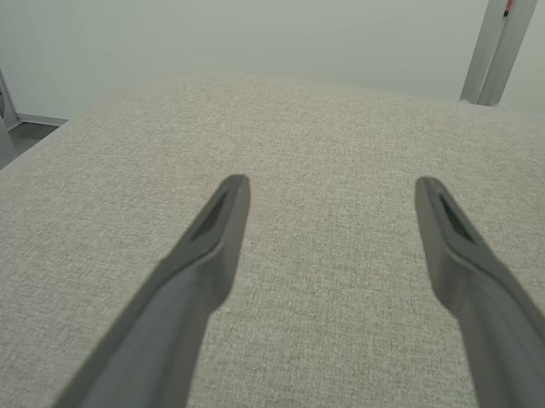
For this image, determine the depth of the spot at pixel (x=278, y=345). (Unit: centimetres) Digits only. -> 20.4
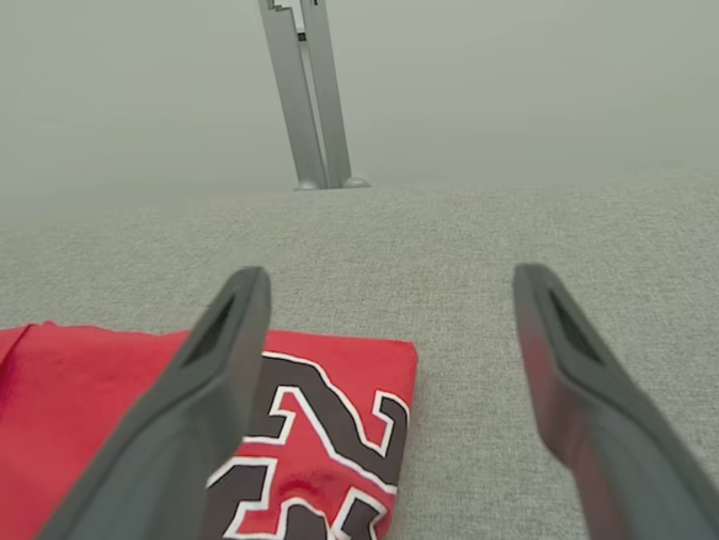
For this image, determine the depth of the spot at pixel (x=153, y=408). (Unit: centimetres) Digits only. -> 7.8
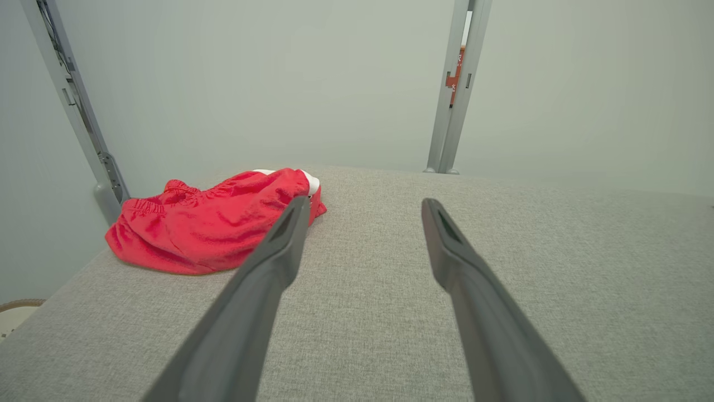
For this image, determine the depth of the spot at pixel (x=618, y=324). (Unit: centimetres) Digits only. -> 21.9
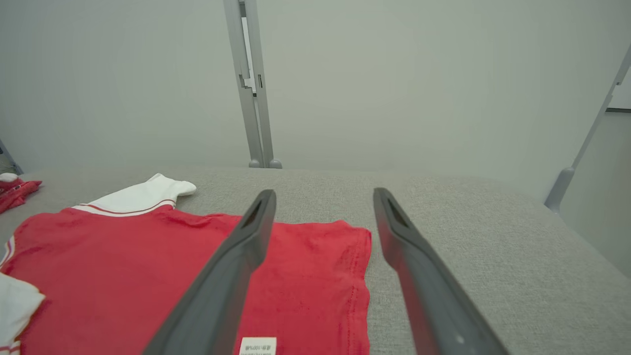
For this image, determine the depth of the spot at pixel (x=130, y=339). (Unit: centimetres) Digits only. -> 19.8
